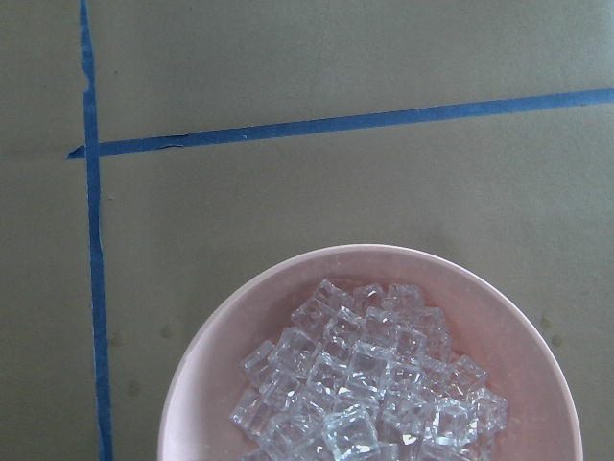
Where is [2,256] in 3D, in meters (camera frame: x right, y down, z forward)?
(-0.225, 0.020, 0.325)

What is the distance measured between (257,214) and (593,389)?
0.27 m

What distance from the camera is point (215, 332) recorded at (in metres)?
0.23

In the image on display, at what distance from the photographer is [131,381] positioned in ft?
1.03

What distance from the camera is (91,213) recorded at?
32.7cm

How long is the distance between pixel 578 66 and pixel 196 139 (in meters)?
0.29

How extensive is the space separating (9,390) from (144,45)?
0.27 meters

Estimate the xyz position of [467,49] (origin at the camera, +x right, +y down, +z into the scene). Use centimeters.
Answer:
(11.9, -13.4, 33.0)

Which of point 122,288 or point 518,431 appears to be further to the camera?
point 122,288

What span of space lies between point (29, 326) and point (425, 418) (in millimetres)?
281

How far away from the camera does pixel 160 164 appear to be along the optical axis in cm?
32.8

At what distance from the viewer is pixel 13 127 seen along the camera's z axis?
0.33 metres

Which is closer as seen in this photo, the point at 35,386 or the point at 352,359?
the point at 352,359

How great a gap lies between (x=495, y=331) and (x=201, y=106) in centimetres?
25.0

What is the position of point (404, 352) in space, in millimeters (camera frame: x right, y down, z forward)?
(58, 75, 268)

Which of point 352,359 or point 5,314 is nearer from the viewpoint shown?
point 352,359

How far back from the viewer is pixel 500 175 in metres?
0.32

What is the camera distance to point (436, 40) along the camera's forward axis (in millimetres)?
331

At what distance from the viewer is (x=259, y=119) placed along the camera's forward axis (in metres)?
0.33

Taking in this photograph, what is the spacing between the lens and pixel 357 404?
0.865ft

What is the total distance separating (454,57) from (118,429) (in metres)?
0.36
